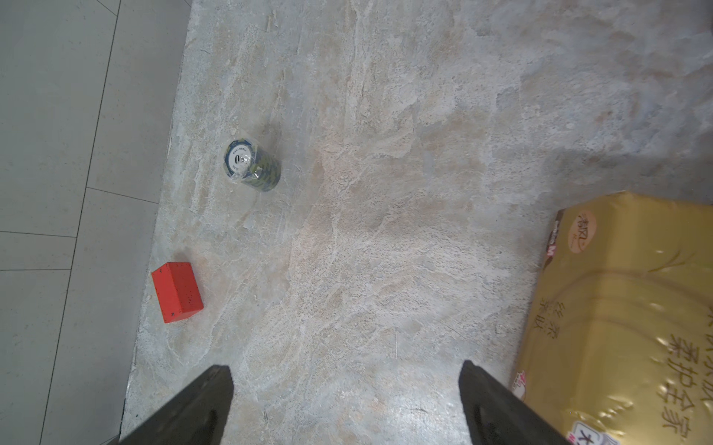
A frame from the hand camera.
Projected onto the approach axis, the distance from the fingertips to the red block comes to 6.3 in.
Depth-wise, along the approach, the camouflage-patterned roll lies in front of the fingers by 6.8 in.
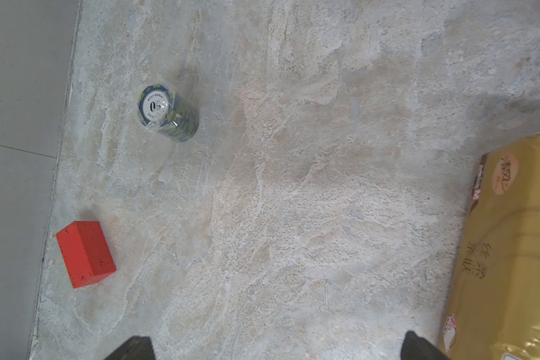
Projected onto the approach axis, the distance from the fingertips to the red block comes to 5.8 in.
